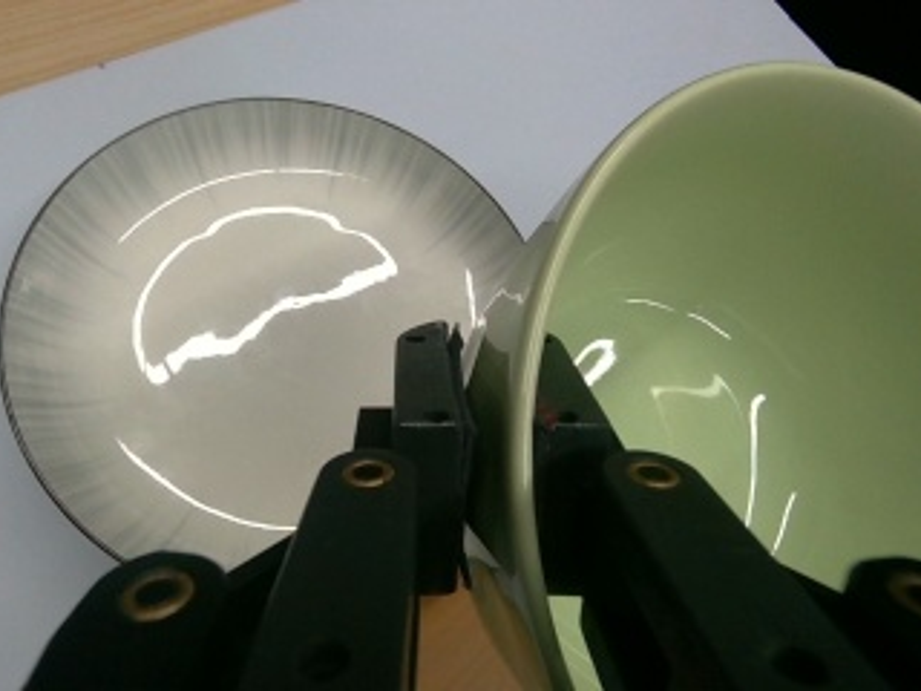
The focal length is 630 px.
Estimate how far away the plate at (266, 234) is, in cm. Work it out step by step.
Actual size ≈ 17.4 cm
Edge pixels: (52, 494), (385, 124)
Apparent size = √((385 - 52)² + (494 - 124)²) = 498 px
Distance from the camera = focal length × actual size / apparent size = 630 × 17.4 / 498 = 22.0 cm
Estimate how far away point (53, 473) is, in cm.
17.3
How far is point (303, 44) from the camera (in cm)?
29.0
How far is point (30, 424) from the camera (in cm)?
17.6
